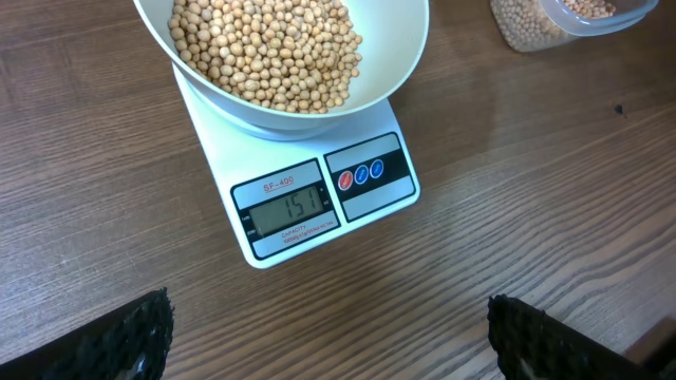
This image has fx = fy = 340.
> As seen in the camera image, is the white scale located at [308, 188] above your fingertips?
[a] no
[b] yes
b
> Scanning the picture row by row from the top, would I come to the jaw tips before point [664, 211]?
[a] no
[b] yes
a
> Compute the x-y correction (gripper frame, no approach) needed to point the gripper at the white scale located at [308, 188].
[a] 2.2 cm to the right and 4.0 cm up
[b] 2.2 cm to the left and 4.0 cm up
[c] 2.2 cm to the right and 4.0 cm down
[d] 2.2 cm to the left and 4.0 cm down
d
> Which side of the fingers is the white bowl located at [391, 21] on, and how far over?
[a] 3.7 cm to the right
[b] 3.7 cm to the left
a
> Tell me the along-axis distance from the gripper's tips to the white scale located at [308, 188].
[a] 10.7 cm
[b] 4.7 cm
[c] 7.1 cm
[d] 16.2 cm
d
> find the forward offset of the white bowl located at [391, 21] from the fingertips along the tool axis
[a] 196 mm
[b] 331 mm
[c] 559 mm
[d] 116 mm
a
